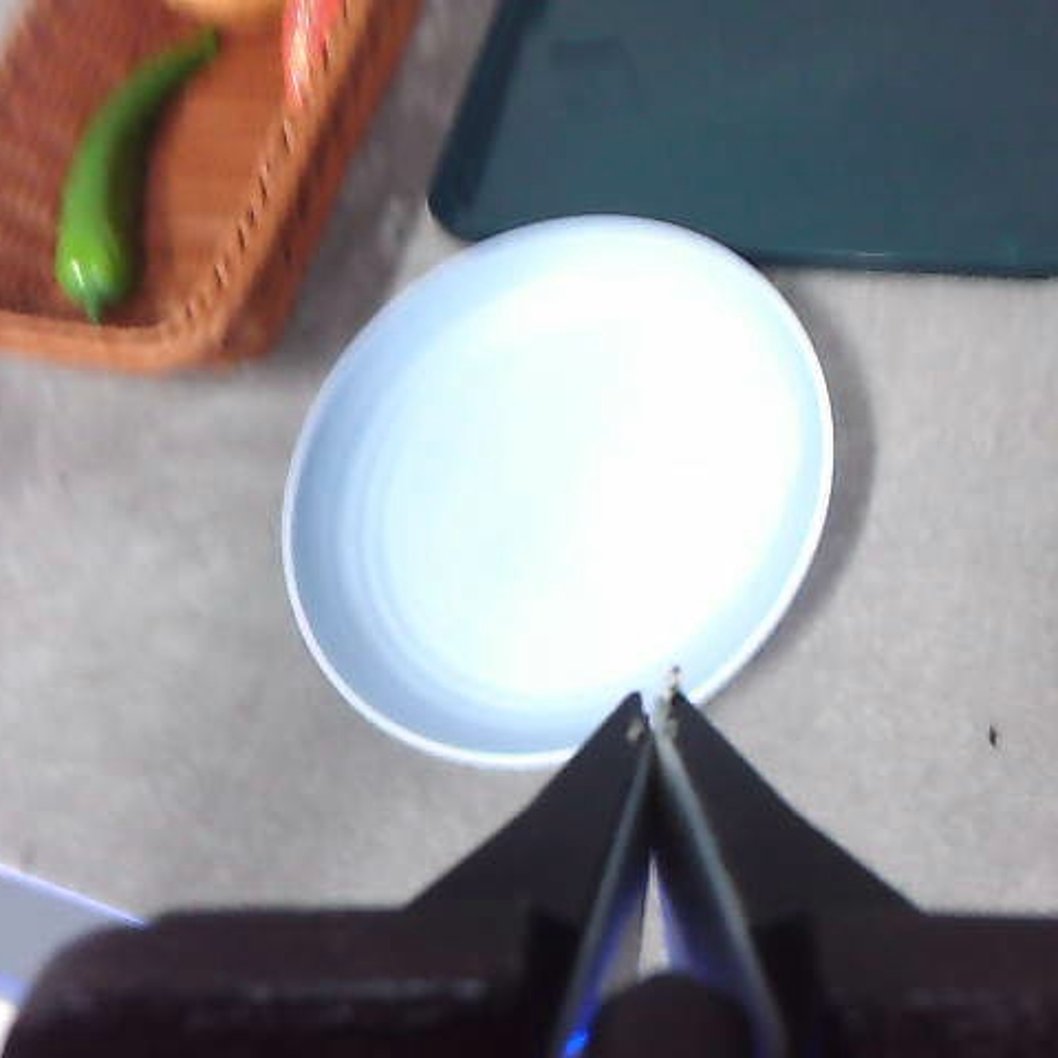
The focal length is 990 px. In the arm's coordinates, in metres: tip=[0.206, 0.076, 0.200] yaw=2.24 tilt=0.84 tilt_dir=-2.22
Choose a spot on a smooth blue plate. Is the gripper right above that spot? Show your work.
Smooth blue plate: at (552, 488)
Where the gripper would land: (826, 894)
Offset right in the image ≈ -0.090 m
Offset up in the image ≈ 0.140 m
Image right, in the arm's axes = (cos(yaw), sin(yaw)) = (cos(2.24), sin(2.24)) = (-0.620, 0.784)
Image up, in the arm's axes = (-sin(yaw), cos(yaw)) = (-0.784, -0.620)
Move = offset right · image right + offset up · image up = -0.090 · (-0.620, 0.784) + 0.140 · (-0.784, -0.620) = (-0.054, -0.157) m
Goal = tip + move = (0.206, 0.076) + (-0.054, -0.157) = (0.152, -0.081) m
Distance to move = √((-0.054)² + (-0.157)²) = 0.166 m
Lined up (within 0.02 m)? 0.166 ≥ 0.02, so no
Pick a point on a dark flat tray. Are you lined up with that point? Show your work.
Dark flat tray: at (814, 122)
Where the gripper would land: (826, 894)
Offset right in the image ≈ 0.016 m
Offset up in the image ≈ 0.273 m
Image right, in the arm's axes = (cos(yaw), sin(yaw)) = (cos(2.24), sin(2.24)) = (-0.620, 0.784)
Image up, in the arm's axes = (-sin(yaw), cos(yaw)) = (-0.784, -0.620)
Move = offset right · image right + offset up · image up = 0.016 · (-0.620, 0.784) + 0.273 · (-0.784, -0.620) = (-0.224, -0.157) m
Goal = tip + move = (0.206, 0.076) + (-0.224, -0.157) = (-0.018, -0.081) m
Distance to move = √((-0.224)² + (-0.157)²) = 0.274 m
Lined up (within 0.02 m)? 0.274 ≥ 0.02, so no
